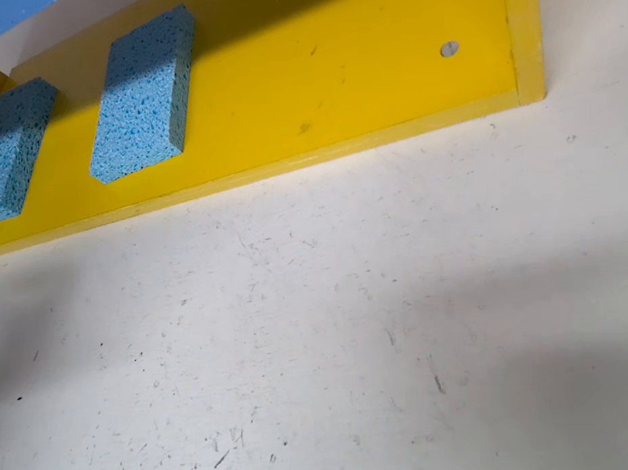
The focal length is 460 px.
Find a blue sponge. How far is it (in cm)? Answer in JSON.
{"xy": [147, 80], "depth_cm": 33.0}
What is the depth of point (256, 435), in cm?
23.7
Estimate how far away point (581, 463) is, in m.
0.174
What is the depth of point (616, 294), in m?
0.186
